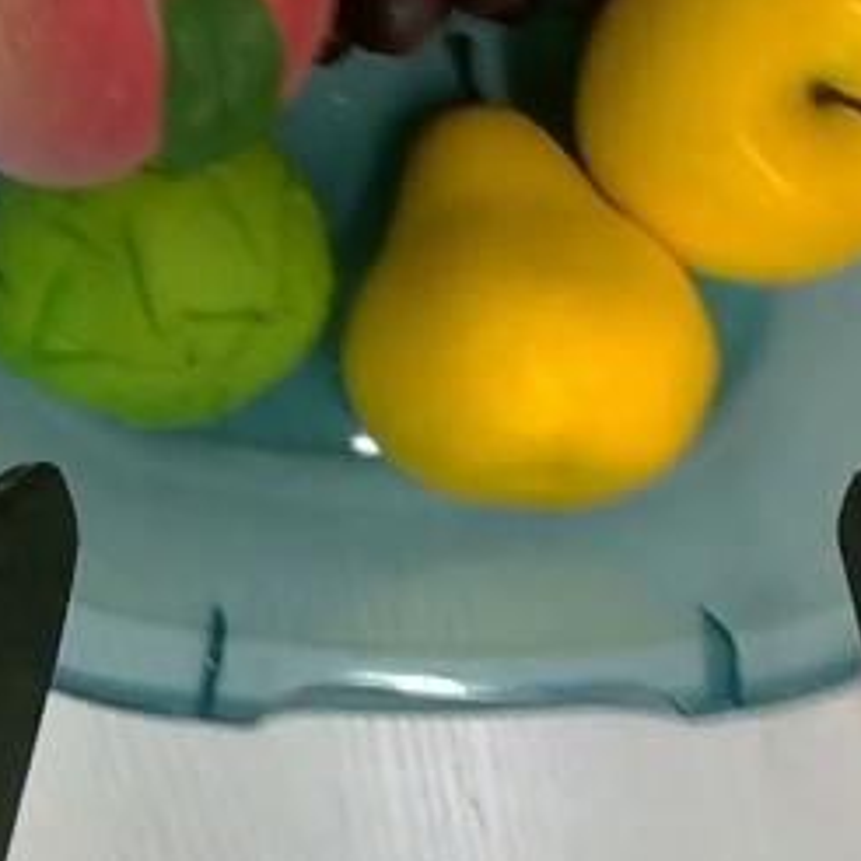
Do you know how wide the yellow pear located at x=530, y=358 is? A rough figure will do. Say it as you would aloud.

seventy-six millimetres

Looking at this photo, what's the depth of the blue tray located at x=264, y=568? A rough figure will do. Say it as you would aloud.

two hundred seventy-one millimetres

